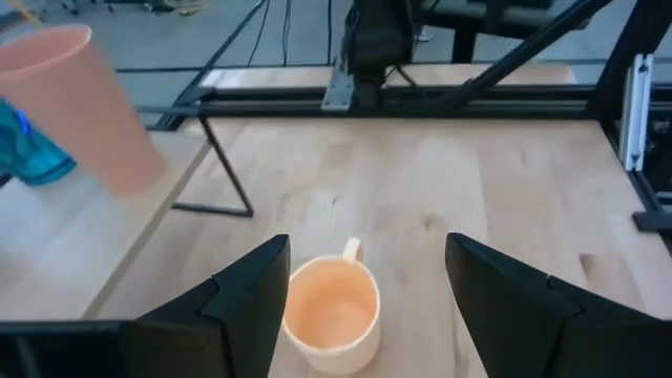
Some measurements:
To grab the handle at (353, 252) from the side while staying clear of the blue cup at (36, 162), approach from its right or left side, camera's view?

right

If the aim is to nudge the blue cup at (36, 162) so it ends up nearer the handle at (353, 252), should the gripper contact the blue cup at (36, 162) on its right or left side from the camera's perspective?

left

